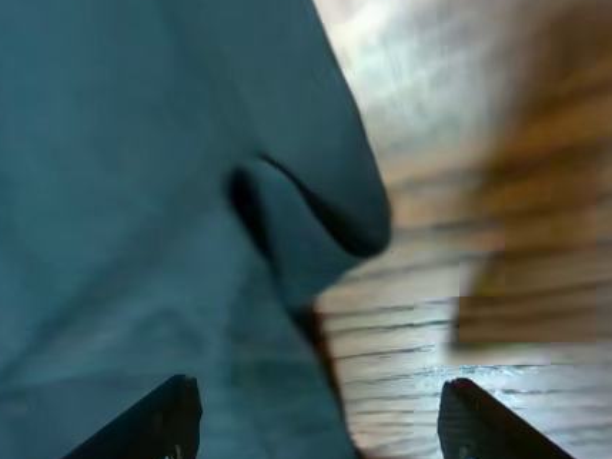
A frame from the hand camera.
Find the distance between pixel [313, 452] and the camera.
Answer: 0.133 m.
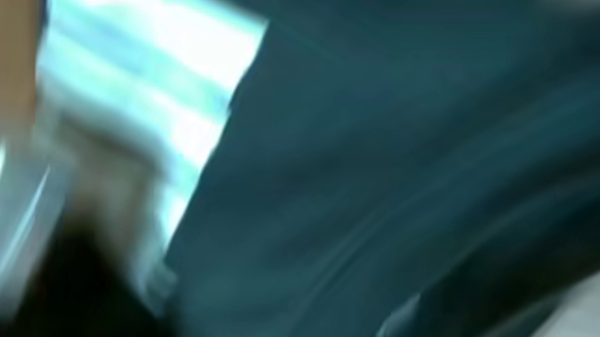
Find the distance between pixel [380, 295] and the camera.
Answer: 0.215 m.
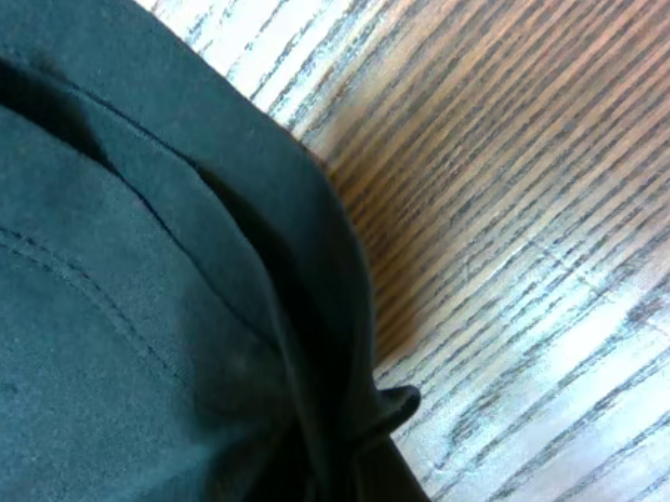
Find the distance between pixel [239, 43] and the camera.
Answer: 0.089 m.
